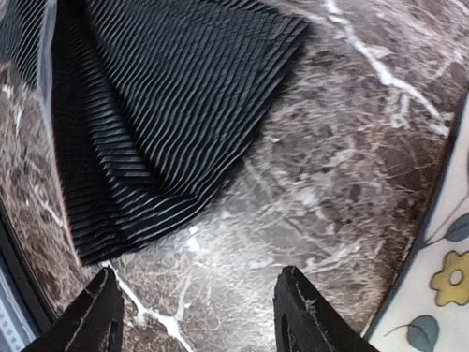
Question: Which way is the striped cloth near (x=170, y=63), left or right of the gripper jaws?
Answer: Left, judging by the image.

Question: lateral delta fingertips to the flowered square plate near (x=443, y=307)
Answer in cm.
Answer: From here, 13.4cm right.

Question: In this picture, how far from the camera is the striped cloth near (x=170, y=63), in cm?
Answer: That's 22.2cm.

Question: What is the projected distance from the fingertips to the flowered square plate near (x=443, y=307) along the approach direction, in cm?
Answer: Approximately 0.7cm.

